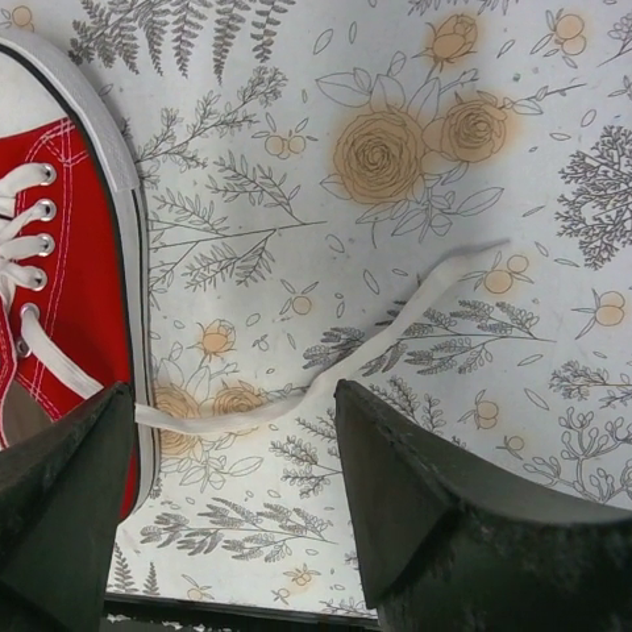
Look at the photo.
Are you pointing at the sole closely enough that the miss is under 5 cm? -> No.
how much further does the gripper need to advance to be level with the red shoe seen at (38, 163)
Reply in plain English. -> Looks like 13.5 cm.
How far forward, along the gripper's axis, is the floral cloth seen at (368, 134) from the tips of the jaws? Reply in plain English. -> Looks like 14.9 cm.
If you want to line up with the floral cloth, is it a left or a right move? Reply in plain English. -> I'd say right.
